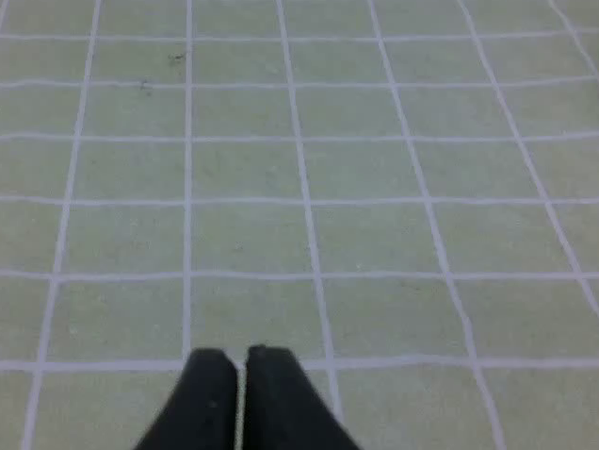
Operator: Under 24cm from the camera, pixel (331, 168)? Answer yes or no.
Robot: No.
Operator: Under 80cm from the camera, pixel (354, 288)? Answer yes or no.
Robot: Yes.
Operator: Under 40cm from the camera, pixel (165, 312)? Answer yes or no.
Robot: Yes.
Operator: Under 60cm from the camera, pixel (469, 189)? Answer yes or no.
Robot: Yes.
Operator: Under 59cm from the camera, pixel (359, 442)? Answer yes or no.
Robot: Yes.
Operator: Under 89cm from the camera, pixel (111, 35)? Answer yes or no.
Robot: Yes.
